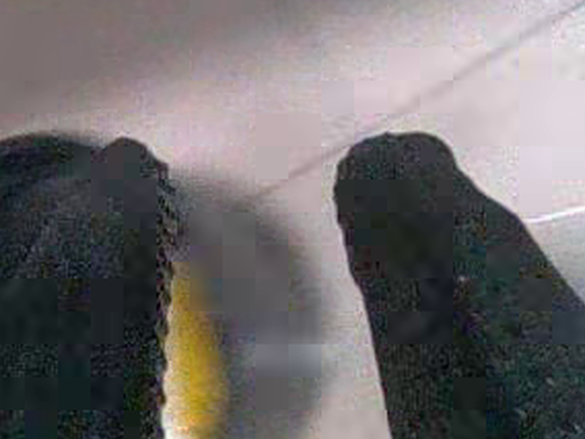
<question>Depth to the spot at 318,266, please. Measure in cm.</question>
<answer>About 67.4 centimetres</answer>
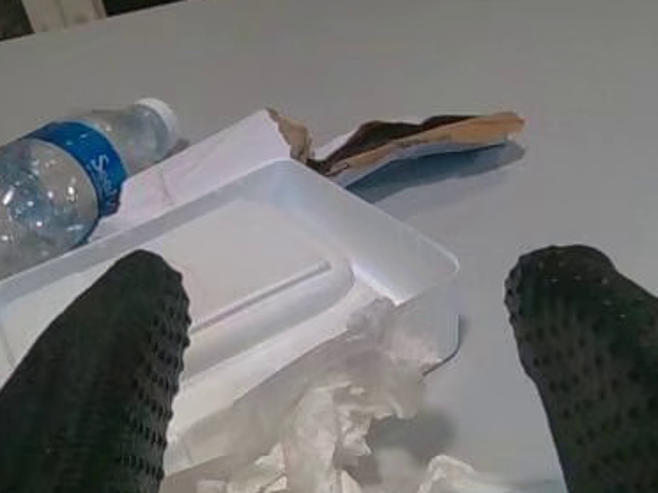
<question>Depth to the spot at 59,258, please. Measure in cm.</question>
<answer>About 24.6 centimetres</answer>
